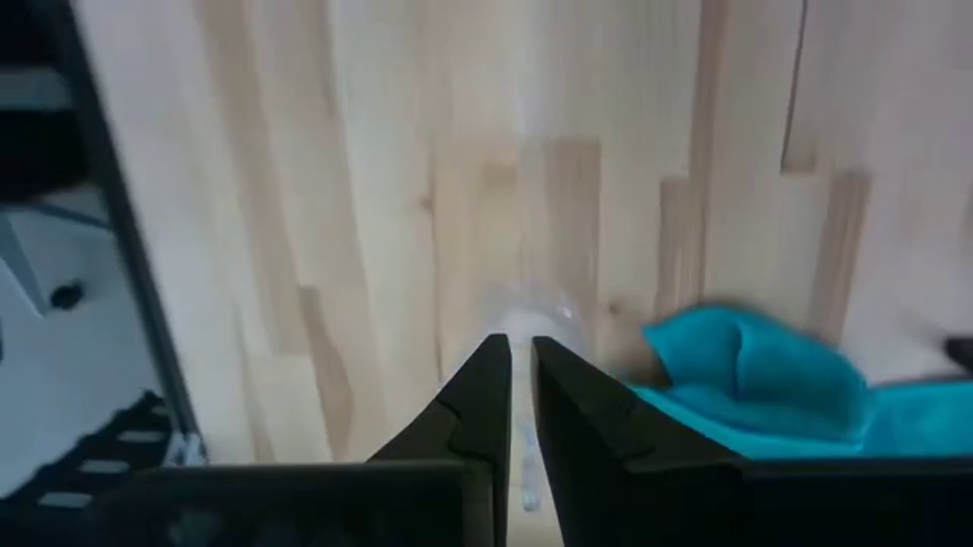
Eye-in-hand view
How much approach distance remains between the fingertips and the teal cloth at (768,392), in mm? 133 mm
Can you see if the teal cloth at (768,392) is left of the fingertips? no
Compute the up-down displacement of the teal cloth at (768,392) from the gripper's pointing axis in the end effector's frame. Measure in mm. 100 mm down
